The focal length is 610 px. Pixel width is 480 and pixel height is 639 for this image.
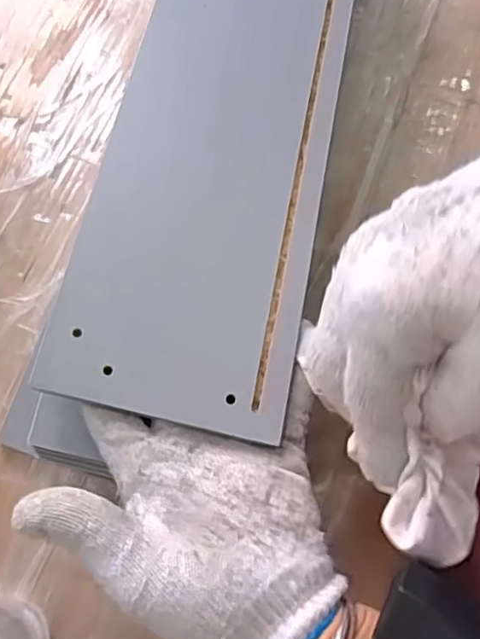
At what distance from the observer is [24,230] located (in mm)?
487

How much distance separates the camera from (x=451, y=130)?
1.781 feet

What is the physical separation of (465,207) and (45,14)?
0.502 m

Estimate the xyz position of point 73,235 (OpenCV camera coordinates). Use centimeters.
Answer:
(-14.0, -7.1, 48.9)

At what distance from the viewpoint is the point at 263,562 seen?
0.891 feet

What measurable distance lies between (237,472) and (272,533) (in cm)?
3.2

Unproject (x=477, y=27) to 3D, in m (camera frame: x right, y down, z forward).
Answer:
(0.227, -0.283, 0.581)

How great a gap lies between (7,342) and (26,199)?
0.125 meters

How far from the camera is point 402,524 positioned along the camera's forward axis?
0.859 feet

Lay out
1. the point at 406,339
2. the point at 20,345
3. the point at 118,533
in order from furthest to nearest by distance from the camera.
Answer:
the point at 20,345 > the point at 118,533 > the point at 406,339

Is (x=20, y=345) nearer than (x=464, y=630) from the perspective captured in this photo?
No

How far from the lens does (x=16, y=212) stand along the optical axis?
0.491 meters

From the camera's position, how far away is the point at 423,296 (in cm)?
21.7

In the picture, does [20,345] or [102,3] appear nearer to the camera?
[20,345]

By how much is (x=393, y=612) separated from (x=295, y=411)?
10.3 centimetres

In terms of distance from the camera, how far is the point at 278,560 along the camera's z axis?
275 millimetres

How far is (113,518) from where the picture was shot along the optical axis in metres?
0.260

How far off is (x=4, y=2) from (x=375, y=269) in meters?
0.519

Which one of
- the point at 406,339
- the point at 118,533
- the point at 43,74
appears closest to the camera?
the point at 406,339

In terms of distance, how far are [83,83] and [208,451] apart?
38.6 centimetres

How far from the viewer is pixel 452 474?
258 millimetres

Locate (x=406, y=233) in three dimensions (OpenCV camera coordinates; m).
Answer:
(0.062, -0.034, 0.234)
